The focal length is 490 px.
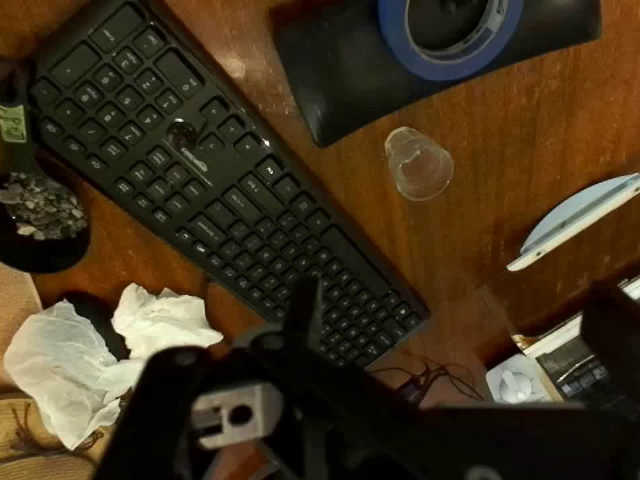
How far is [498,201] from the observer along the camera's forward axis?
0.507 m

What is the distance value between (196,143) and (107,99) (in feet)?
0.227

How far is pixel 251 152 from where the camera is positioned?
1.361 feet

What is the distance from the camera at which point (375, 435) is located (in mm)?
79

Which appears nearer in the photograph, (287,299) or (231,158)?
(231,158)

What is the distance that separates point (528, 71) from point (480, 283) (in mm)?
251

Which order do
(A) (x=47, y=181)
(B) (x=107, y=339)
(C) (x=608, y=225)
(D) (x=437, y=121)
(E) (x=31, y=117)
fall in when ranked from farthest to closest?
1. (C) (x=608, y=225)
2. (B) (x=107, y=339)
3. (D) (x=437, y=121)
4. (A) (x=47, y=181)
5. (E) (x=31, y=117)

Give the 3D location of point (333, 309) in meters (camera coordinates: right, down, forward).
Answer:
(0.015, 0.076, 0.533)

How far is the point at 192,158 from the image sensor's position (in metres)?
0.408

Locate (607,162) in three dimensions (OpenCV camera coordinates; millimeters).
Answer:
(308, -84, 504)

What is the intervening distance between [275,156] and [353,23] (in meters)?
0.125

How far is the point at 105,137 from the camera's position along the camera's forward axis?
384mm

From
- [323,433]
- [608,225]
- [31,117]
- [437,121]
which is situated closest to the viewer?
[323,433]

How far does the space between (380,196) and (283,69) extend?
0.153 meters

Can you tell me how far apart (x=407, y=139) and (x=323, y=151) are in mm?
78

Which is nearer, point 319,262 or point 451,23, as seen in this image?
point 451,23

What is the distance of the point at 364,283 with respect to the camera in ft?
1.705

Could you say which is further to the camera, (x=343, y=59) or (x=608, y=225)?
(x=608, y=225)

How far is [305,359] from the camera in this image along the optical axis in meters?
0.109

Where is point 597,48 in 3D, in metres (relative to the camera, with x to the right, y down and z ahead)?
(0.252, -0.174, 0.427)

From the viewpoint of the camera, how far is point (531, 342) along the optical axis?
635 mm

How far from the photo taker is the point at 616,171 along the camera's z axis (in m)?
0.513

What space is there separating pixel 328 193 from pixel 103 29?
0.219 meters
